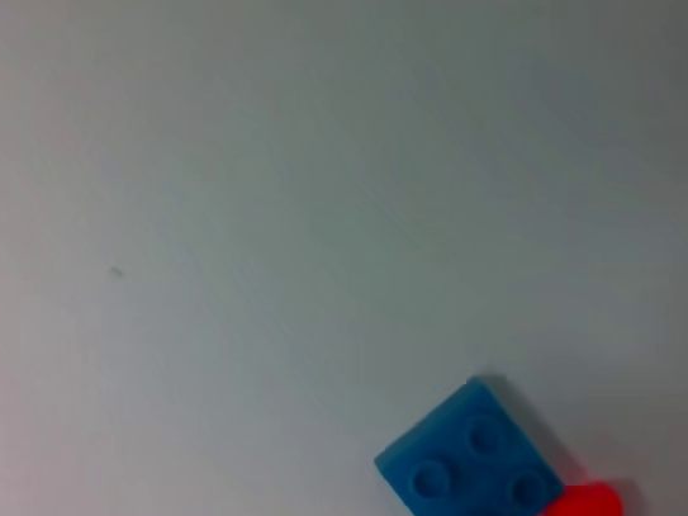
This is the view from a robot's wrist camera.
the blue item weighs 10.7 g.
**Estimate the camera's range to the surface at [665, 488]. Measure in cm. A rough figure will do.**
19 centimetres

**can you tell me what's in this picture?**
a blue toy building block sits next to part of a bright red object on a plain, pale surface.

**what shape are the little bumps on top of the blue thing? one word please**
round

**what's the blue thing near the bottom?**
it's a toy building block.

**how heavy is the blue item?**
10.7 g

